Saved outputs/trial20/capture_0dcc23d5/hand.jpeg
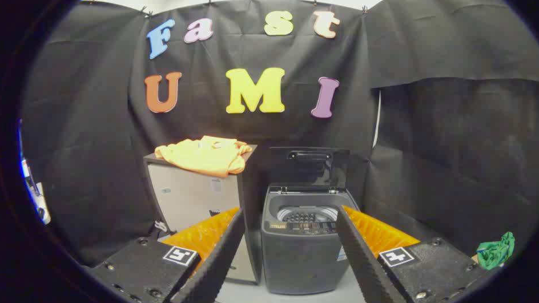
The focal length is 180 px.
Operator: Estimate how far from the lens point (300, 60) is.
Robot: Approx. 96.6 cm
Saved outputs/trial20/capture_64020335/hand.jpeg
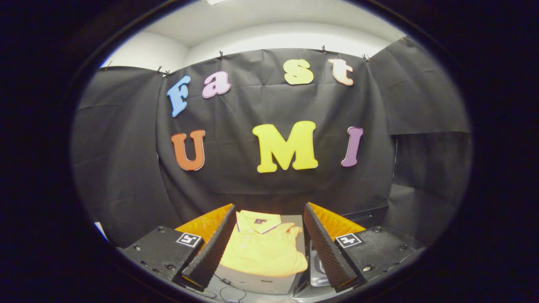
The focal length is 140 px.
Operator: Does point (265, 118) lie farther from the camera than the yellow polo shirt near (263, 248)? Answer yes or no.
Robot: Yes
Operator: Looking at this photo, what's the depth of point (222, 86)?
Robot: Approx. 74.4 cm
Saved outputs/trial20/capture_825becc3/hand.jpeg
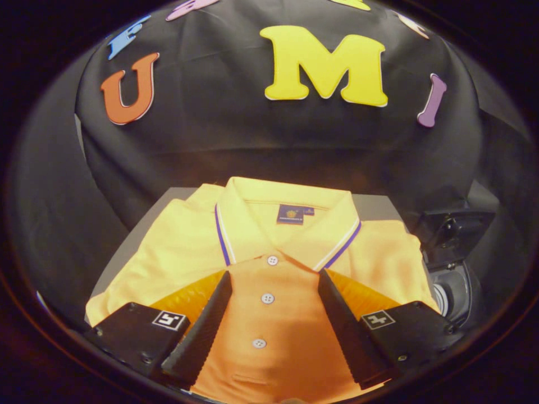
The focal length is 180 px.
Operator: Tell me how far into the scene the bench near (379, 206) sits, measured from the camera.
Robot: Approx. 22.3 cm
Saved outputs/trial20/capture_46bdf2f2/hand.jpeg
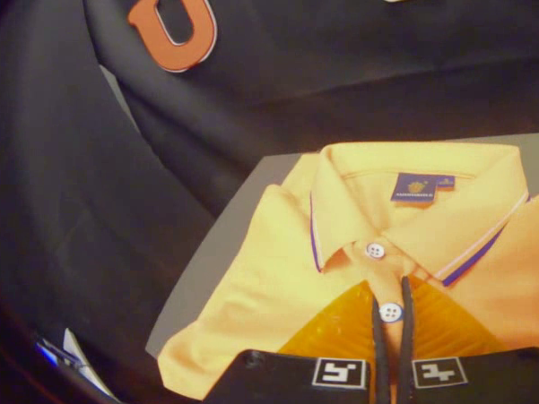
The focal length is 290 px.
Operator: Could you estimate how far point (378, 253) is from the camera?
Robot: Approx. 14.8 cm
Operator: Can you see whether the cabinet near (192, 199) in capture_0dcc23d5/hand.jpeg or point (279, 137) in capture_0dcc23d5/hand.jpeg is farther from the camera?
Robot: Point (279, 137) in capture_0dcc23d5/hand.jpeg
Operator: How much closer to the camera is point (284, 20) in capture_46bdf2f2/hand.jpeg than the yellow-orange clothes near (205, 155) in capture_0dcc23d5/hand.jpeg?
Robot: 13.9 cm
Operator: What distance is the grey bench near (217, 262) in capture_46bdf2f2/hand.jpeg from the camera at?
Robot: Approx. 25.4 cm
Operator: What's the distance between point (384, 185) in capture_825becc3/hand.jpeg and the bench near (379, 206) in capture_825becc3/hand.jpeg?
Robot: Approx. 52.8 cm
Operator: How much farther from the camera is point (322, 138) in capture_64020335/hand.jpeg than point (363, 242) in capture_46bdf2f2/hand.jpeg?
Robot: 60.3 cm
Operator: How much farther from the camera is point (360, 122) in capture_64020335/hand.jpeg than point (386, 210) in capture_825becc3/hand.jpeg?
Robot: 51.1 cm
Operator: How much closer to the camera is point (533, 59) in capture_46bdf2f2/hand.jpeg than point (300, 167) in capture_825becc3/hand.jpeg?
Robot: 30.8 cm
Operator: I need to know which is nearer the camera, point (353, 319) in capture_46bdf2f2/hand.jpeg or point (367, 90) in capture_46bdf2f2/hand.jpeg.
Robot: Point (353, 319) in capture_46bdf2f2/hand.jpeg
